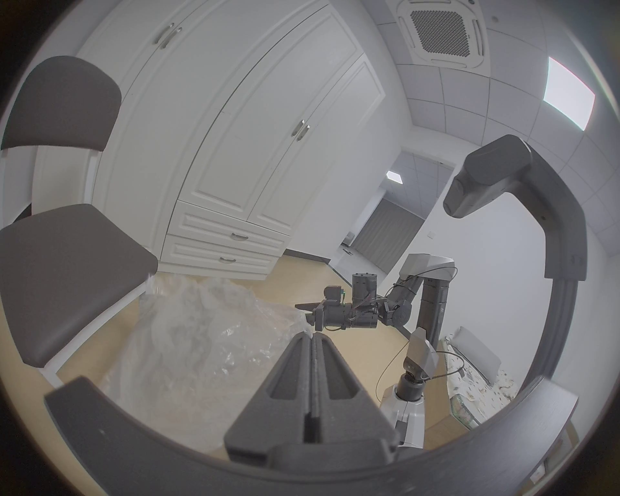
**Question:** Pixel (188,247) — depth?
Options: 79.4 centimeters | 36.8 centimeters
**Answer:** 79.4 centimeters

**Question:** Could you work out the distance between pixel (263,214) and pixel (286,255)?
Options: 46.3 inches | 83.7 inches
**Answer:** 46.3 inches

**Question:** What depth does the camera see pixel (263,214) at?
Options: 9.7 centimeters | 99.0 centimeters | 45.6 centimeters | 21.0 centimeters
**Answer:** 99.0 centimeters

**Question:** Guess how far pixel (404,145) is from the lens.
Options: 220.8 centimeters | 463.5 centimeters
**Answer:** 220.8 centimeters

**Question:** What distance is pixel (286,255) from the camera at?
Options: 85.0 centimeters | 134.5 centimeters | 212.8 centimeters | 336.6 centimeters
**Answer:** 212.8 centimeters

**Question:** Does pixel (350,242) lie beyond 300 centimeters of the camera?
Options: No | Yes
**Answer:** Yes

